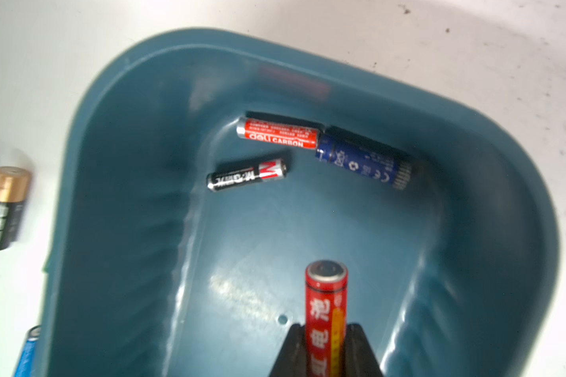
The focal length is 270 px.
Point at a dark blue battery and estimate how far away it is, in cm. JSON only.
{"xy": [385, 167], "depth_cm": 13.1}
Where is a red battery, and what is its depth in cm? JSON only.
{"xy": [324, 273], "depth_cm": 8.4}
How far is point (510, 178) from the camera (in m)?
0.085
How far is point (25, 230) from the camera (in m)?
0.163
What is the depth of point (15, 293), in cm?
17.0
